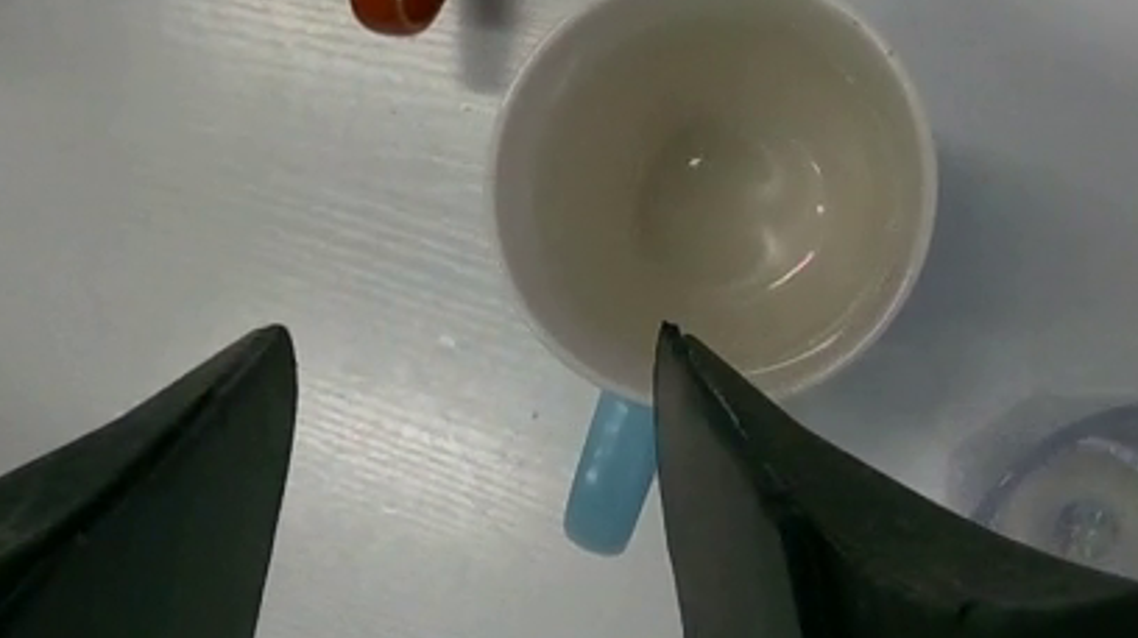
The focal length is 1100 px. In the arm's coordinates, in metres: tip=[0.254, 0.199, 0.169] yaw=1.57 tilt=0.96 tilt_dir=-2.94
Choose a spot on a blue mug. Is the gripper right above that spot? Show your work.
Blue mug: pixel (709, 188)
Where the gripper would land: (569, 339)
Error right in the picture ≈ 0.016 m
Error up in the picture ≈ 0.036 m
Picture right, in the arm's axes = (cos(yaw), sin(yaw)) = (cos(1.57), sin(1.57)) = (0.001, 1.000)
Picture up, in the arm's axes = (-sin(yaw), cos(yaw)) = (-1.000, 0.001)
Move = error right × picture right + error up × picture up = 0.016 × (0.001, 1.000) + 0.036 × (-1.000, 0.001) = (-0.036, 0.016) m
Goal = tip + move = (0.254, 0.199) + (-0.036, 0.016) = (0.218, 0.215) m
Length of the move = √((-0.036)² + 0.016²) = 0.039 m
Lined up (within 0.02 m)? 0.039 ≥ 0.02, so no
